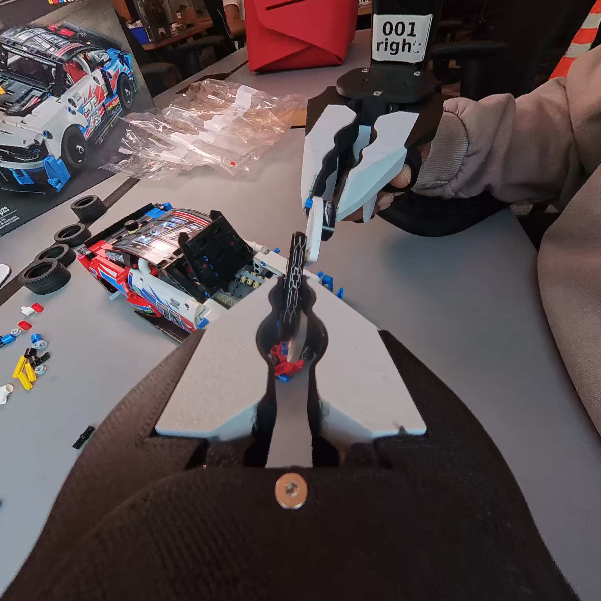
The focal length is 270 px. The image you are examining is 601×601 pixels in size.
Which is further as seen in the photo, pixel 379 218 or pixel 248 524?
pixel 379 218

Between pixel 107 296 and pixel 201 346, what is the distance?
285 mm

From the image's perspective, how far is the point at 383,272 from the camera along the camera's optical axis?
284 millimetres

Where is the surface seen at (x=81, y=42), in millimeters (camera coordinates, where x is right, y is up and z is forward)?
(-358, 421, 442)

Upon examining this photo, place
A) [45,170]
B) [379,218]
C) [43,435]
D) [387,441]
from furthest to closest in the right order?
[45,170] > [379,218] > [43,435] > [387,441]

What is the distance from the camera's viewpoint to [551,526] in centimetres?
14.6

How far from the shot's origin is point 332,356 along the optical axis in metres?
0.085

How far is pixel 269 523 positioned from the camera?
4.5cm

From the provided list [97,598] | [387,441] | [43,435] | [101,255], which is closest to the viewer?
[97,598]

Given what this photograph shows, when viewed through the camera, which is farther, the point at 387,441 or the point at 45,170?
the point at 45,170

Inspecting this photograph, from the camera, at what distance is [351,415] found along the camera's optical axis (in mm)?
68

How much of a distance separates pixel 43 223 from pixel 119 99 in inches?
10.81

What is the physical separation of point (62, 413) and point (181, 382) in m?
0.222

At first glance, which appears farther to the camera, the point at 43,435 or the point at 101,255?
the point at 101,255

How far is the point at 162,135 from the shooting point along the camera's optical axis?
466mm

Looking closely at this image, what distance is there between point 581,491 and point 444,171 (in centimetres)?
26.5

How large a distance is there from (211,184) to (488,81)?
94.2 centimetres

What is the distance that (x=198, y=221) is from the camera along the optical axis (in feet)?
0.830

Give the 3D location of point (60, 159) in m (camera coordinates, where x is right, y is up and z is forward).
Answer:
(-0.412, 0.240, 0.459)

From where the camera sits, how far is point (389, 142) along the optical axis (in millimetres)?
172

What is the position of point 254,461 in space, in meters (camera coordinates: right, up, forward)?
(-0.031, -0.107, 0.178)

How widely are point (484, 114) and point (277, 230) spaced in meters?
0.236

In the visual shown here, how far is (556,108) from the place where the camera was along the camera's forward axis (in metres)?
0.262
